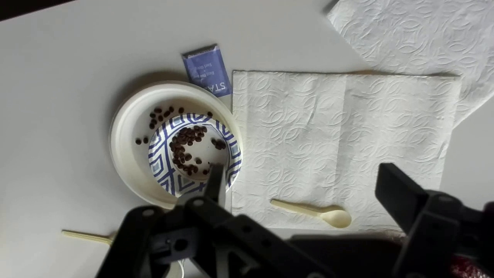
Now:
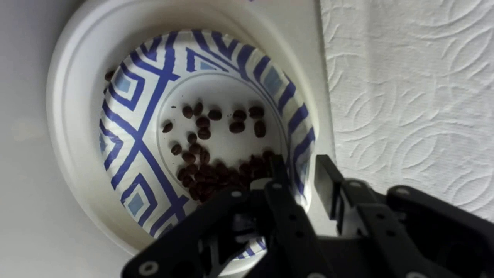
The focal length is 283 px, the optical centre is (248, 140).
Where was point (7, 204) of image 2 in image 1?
[41, 172]
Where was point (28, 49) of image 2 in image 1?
[88, 92]
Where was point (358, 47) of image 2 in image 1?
[243, 122]
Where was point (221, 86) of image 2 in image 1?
[193, 129]
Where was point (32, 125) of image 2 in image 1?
[78, 129]
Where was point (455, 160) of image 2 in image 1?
[273, 165]
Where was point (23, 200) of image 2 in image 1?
[56, 170]
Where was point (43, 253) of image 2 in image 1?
[61, 203]
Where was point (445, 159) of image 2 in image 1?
[270, 165]
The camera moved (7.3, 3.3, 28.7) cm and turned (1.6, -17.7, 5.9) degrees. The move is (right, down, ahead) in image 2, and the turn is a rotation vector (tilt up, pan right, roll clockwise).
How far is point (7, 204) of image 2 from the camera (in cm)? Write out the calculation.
In image 1: (41, 172)
Lens distortion: small
With the camera's turn undone = (41, 172) rotated by (-1.6, 17.7, -5.9) degrees = (157, 189)
Disparity in x = 157 - 7 = 150 px
Pixels from centre = 157 - 248 = -91 px
Depth = (focal length * move right - pixels from centre * move ahead) / disparity = (283 * 7.3 - (-91) * 28.7) / 150 = (2065.9 - (-2611.7)) / 150 = 4677.6 / 150 = 31.2 cm
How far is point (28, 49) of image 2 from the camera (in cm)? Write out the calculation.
In image 1: (88, 92)
Lens distortion: small
With the camera's turn undone = (88, 92) rotated by (-1.6, 17.7, -5.9) degrees = (186, 116)
Disparity in x = 186 - 28 = 158 px
Pixels from centre = 186 - 248 = -62 px
Depth = (focal length * move right - pixels from centre * move ahead) / disparity = (283 * 7.3 - (-62) * 28.7) / 158 = (2065.9 - (-1779.4)) / 158 = 3845.3 / 158 = 24.3 cm
